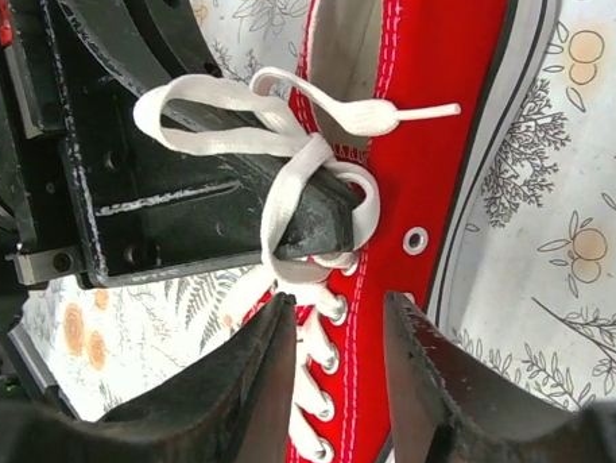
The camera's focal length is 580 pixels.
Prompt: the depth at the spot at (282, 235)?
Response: 15.9 cm

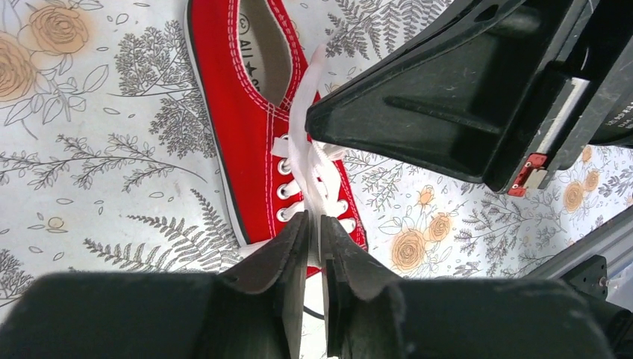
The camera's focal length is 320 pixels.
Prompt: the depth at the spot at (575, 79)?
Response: 11.0 cm

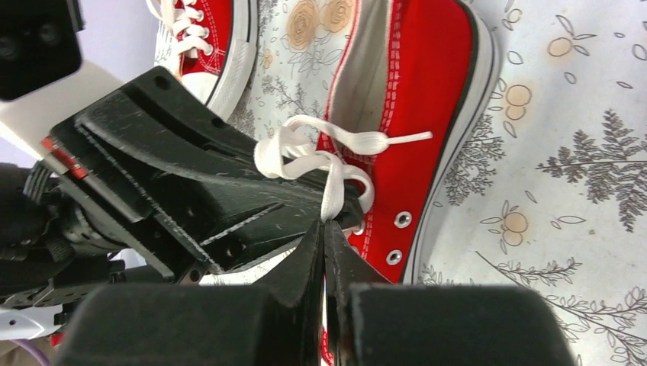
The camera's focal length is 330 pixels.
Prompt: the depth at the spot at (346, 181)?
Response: 14.9 cm

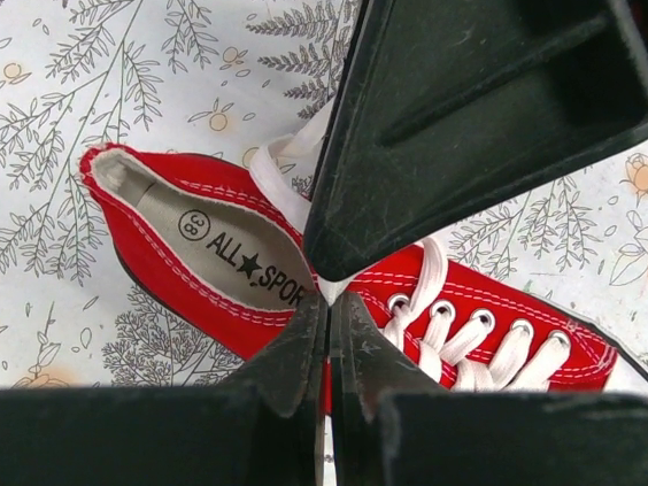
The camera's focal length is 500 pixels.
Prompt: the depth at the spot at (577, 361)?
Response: 18.4 cm

